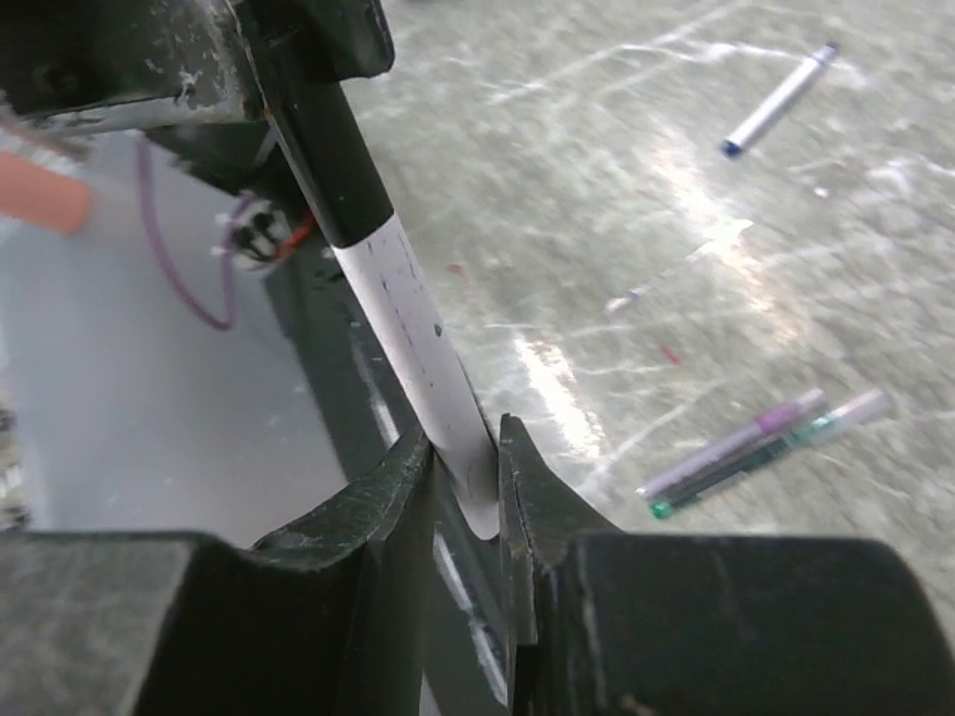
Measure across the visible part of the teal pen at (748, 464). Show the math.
Real size ≈ 14.3 cm
Edges: (652, 513), (886, 396)
Size in the image = √((886 − 652)² + (513 − 396)²) = 262 px
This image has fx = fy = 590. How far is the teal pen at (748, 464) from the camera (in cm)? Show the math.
Depth = focal length × real size / size in the image = 590 × 14.3 / 262 = 32.2 cm
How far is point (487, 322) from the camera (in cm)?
42.6
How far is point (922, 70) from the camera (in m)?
0.336
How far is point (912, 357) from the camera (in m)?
0.315
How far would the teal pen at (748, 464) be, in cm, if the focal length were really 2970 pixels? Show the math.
Depth = focal length × real size / size in the image = 2970 × 14.3 / 262 = 162.1 cm
